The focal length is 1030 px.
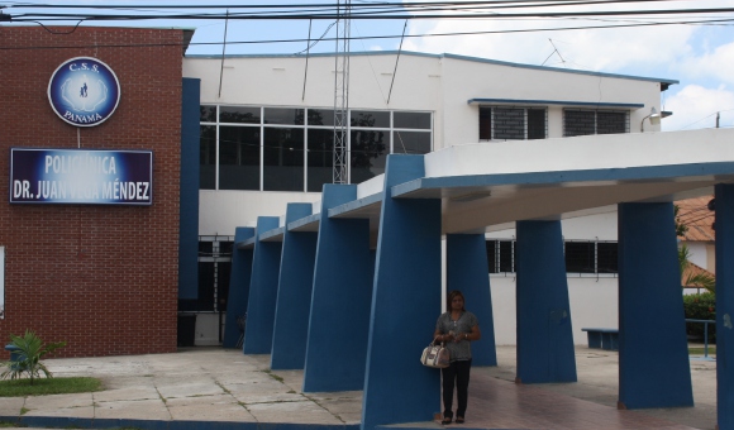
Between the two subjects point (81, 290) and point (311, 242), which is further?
point (81, 290)

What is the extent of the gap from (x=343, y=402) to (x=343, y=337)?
1.57 meters

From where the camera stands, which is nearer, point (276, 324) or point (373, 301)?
point (373, 301)

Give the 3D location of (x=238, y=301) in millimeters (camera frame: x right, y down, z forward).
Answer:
(-3494, 2358, 28011)

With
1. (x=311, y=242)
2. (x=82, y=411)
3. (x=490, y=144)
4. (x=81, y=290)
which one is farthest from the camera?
(x=81, y=290)

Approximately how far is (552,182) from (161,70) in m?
16.9

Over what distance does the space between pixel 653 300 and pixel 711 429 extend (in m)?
2.33

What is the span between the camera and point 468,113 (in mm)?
30037

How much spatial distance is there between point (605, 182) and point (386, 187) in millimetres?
2990

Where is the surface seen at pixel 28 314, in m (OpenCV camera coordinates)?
(-8.19, 2.40, 25.00)

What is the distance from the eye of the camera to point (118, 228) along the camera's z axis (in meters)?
25.7

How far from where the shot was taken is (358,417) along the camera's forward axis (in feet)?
46.3

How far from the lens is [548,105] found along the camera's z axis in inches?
1198

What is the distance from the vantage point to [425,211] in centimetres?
1354

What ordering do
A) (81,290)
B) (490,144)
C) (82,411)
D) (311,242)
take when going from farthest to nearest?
(81,290) > (311,242) > (82,411) > (490,144)

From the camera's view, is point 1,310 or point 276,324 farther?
point 276,324

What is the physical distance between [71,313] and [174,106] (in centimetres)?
575

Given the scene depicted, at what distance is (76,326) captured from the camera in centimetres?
2527

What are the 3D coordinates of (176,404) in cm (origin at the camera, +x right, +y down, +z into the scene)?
(-294, 292, 1592)

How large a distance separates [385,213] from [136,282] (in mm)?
13809

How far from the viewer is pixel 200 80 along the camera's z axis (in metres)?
27.7

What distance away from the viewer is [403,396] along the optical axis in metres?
13.2

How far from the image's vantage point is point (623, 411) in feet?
47.0
